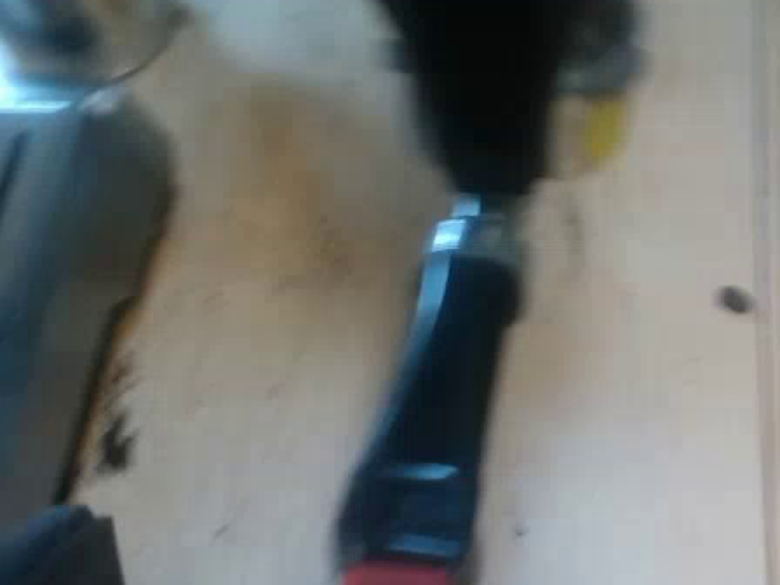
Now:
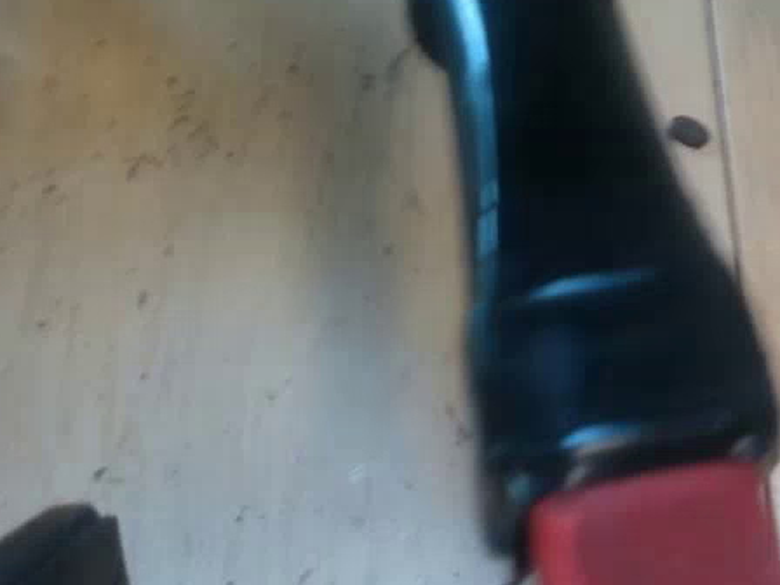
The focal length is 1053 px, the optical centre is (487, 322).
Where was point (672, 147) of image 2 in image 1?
[719, 312]
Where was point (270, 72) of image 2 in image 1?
[398, 220]
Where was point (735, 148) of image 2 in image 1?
[775, 317]
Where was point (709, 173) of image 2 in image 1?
[746, 335]
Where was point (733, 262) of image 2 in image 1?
[763, 412]
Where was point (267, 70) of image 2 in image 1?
[396, 218]
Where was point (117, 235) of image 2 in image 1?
[262, 338]
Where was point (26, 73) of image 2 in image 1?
[207, 204]
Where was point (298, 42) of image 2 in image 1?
[423, 199]
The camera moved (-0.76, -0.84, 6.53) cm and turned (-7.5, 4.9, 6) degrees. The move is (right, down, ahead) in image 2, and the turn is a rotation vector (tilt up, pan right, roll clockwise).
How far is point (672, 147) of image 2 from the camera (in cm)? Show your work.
In image 1: (719, 312)
Lens distortion: small
With the camera's turn undone = (719, 312) rotated by (7.5, -4.9, -6) degrees = (619, 155)
Disparity in x = 619 - 672 = -53 px
Pixels from centre = 619 - 487 = 132 px
Depth = (focal length * move right - pixels from centre * move ahead) / disparity = (1053 * (-0.76) - 132 * 6.53) / (-53) = (-800.28 - 861.96) / (-53) = -1662.24 / (-53) = 31.4 cm
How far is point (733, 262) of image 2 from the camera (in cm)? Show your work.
In image 1: (763, 412)
Lens distortion: small
With the camera's turn undone = (763, 412) rotated by (7.5, -4.9, -6) degrees = (669, 250)
Disparity in x = 669 - 733 = -64 px
Pixels from centre = 669 - 487 = 182 px
Depth = (focal length * move right - pixels from centre * move ahead) / disparity = (1053 * (-0.76) - 182 * 6.53) / (-64) = (-800.28 - 1188.46) / (-64) = -1988.74 / (-64) = 31.1 cm
